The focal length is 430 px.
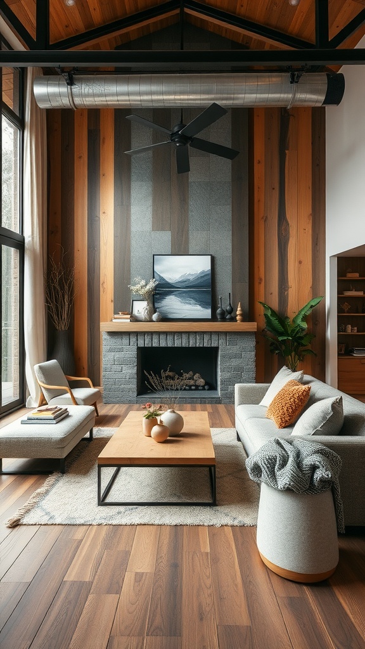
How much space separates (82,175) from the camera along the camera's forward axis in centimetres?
661

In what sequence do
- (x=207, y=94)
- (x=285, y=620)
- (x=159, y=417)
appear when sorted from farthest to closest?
1. (x=207, y=94)
2. (x=159, y=417)
3. (x=285, y=620)

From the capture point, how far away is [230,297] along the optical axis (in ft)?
21.2

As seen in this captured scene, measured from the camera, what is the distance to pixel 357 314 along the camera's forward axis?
6.46 metres

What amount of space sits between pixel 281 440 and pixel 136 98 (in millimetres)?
4442

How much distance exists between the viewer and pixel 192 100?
5.11 meters

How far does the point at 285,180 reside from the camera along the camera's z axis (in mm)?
6633

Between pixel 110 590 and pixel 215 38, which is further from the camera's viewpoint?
pixel 215 38

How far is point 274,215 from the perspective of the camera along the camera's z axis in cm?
663

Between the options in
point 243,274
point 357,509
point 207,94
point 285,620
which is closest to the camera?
point 285,620

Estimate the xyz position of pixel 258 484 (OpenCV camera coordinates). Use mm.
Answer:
(556, 1175, 3154)

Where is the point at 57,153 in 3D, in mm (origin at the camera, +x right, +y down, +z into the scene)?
(-1927, -2639, 6613)

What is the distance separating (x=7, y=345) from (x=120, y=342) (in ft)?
4.81

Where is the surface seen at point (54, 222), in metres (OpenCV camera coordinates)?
(-1.97, -1.57, 6.63)

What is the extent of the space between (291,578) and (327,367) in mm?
4853

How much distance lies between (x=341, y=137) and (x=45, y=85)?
152 inches

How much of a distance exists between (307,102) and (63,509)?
4.97m

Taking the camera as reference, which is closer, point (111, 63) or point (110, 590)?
point (110, 590)

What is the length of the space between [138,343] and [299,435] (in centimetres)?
369

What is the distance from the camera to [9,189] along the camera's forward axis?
5512mm

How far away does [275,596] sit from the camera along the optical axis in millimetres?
1927

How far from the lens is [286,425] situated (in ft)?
10.3

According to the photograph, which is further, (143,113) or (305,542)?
(143,113)
